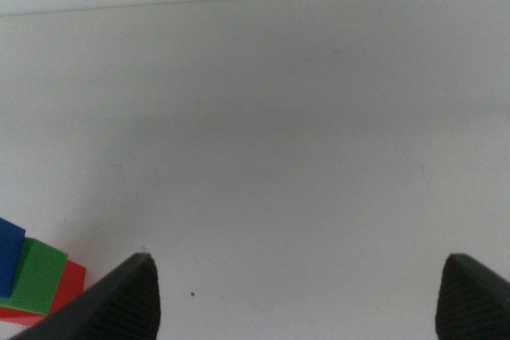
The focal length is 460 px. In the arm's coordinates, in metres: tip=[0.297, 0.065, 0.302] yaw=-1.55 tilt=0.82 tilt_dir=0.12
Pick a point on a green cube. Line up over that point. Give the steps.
Green cube: at (42, 263)
Spot straight below the gripper: below the image
Error right in the image ≈ -0.216 m
Error up in the image ≈ 0.068 m
Image right, in the arm's axes = (cos(yaw), sin(yaw)) = (cos(-1.55), sin(-1.55)) = (0.021, -1.000)
Image up, in the arm's axes = (-sin(yaw), cos(yaw)) = (1.000, 0.021)
Move = error right * image right + error up * image up = -0.216 * (0.021, -1.000) + 0.068 * (1.000, 0.021) = (0.063, 0.217) m
New position = tip + move = (0.297, 0.065) + (0.063, 0.217) = (0.360, 0.282) m
Length of the move = sqrt(0.063^2 + 0.217^2) = 0.226 m
Lined up before moving (within 0.02 m)? 0.226 >= 0.02, so no
